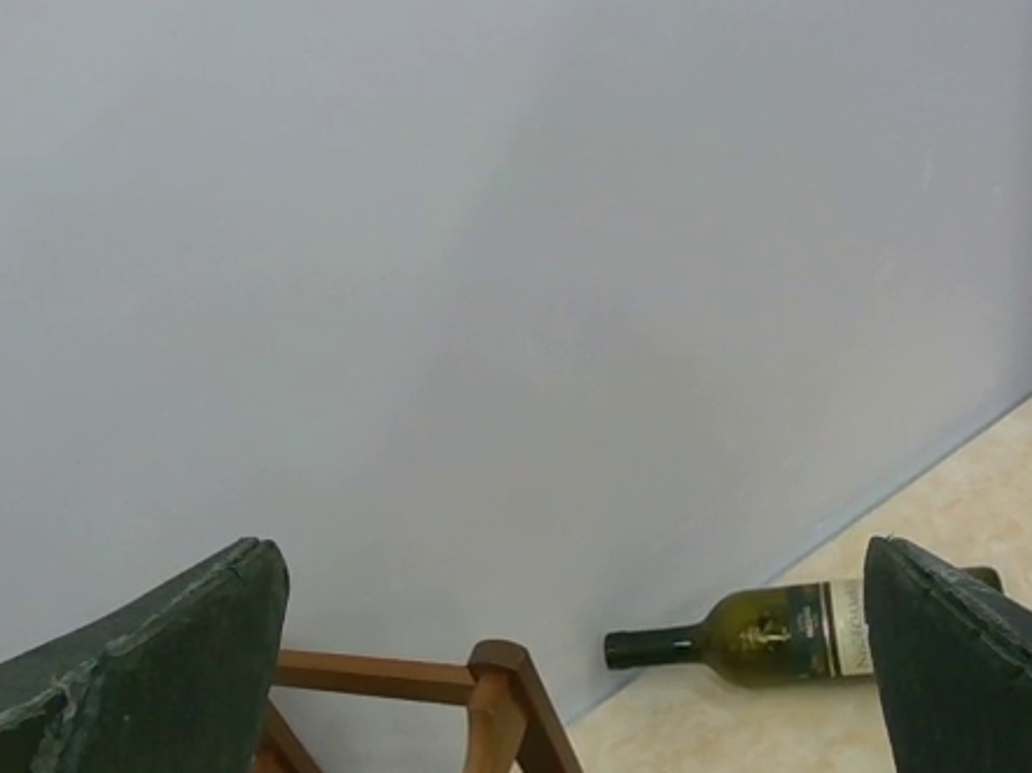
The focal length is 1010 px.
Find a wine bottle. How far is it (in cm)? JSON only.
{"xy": [776, 636], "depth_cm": 73.4}
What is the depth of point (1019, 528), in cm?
82.9
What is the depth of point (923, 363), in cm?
87.0
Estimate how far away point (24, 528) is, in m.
0.542
